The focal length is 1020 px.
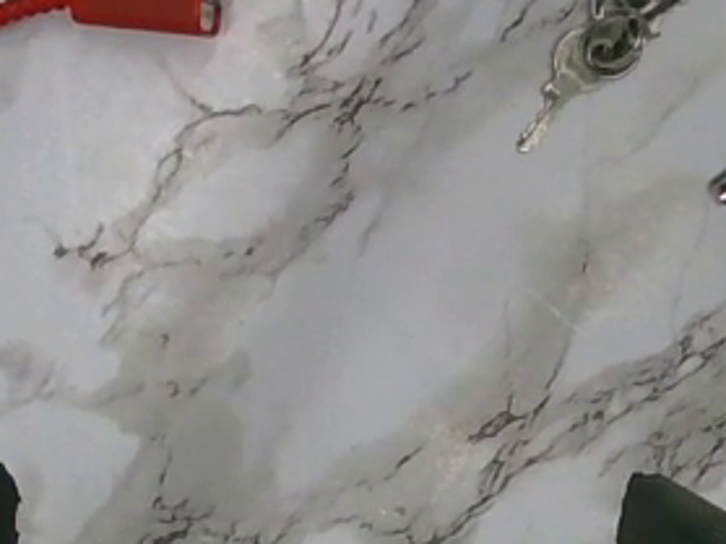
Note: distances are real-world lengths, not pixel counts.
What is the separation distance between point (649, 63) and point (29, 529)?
208mm

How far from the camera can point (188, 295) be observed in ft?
0.877

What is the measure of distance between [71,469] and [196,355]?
51 mm

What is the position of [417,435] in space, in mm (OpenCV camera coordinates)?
(15, 45, 274)

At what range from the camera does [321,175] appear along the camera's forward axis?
25.8 cm

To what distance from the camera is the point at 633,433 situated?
27.1cm

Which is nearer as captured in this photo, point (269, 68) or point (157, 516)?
point (269, 68)

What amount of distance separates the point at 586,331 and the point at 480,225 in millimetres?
40

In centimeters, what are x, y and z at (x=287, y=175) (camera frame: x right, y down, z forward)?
(-1.9, -2.4, 25.8)

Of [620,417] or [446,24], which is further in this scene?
[620,417]

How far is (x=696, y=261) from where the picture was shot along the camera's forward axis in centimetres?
25.9

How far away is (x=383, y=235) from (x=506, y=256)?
32 mm

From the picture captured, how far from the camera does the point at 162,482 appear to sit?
11.05 inches

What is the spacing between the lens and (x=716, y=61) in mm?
248

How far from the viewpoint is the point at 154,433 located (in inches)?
10.91

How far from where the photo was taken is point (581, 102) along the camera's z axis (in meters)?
0.251

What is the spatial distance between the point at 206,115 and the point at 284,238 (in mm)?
36

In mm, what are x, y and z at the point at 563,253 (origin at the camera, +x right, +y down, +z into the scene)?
(51, -4, 260)

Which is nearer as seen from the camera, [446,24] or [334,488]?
[446,24]

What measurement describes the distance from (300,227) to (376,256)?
2.1cm

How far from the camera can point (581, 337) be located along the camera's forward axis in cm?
26.5
